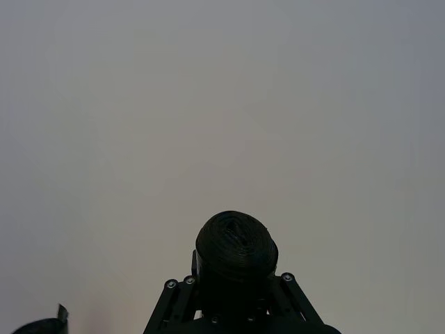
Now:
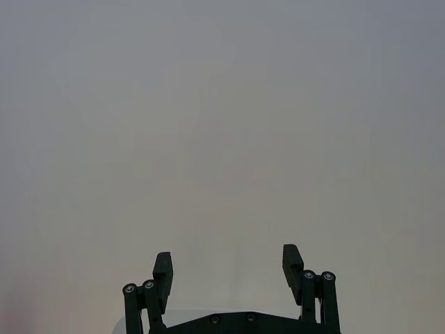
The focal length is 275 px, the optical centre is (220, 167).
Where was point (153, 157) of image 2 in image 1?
[223, 185]
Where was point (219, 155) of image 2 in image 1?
[288, 182]
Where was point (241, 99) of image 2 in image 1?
[310, 127]
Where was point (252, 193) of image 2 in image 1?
[322, 219]
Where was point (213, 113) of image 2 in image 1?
[282, 142]
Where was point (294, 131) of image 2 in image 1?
[366, 157]
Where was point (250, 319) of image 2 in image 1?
on the gripper
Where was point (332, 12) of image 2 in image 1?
[406, 35]
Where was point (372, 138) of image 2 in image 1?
out of view
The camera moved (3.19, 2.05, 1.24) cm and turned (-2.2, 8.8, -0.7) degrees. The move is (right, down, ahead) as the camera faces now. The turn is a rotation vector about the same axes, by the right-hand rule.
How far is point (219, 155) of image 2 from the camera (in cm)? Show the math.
Match in image 1: (288, 182)
Lens distortion: small
Without the rotation = (288, 182) rotated by (2.2, -8.8, 0.7) degrees = (244, 172)
Disparity in x = 244 - 219 = 25 px
Pixels from centre = 244 - 220 = 24 px
Depth = (focal length · move right - pixels from centre · move ahead) / disparity = (275 · 3.19 - 24 · 1.24) / 25 = (877.25 - 29.76) / 25 = 847.49 / 25 = 33.9 cm
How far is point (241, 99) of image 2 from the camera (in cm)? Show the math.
Match in image 1: (310, 127)
Lens distortion: small
Without the rotation = (310, 127) rotated by (2.2, -8.8, 0.7) degrees = (266, 119)
Disparity in x = 266 - 241 = 25 px
Pixels from centre = 266 - 220 = 46 px
Depth = (focal length · move right - pixels from centre · move ahead) / disparity = (275 · 3.19 - 46 · 1.24) / 25 = (877.25 - 57.04) / 25 = 820.21 / 25 = 32.8 cm
